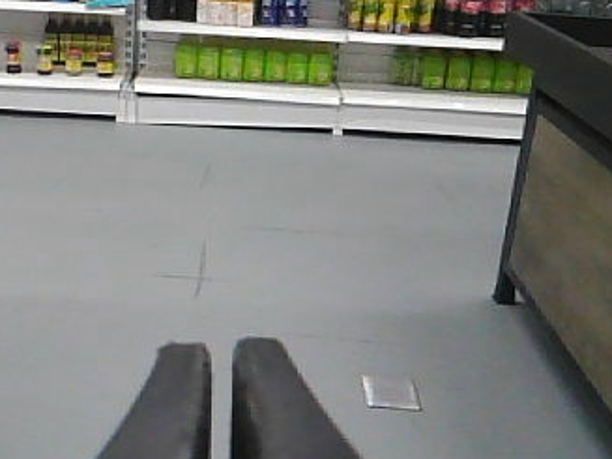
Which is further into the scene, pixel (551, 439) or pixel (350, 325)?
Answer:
pixel (350, 325)
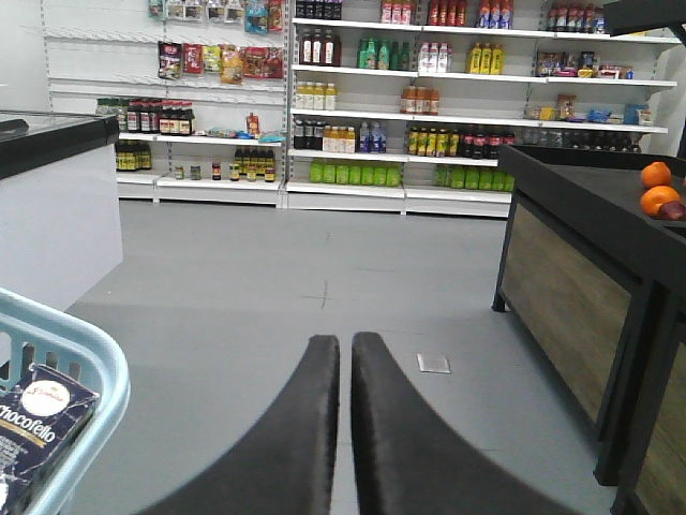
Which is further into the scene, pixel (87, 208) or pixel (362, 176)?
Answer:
pixel (362, 176)
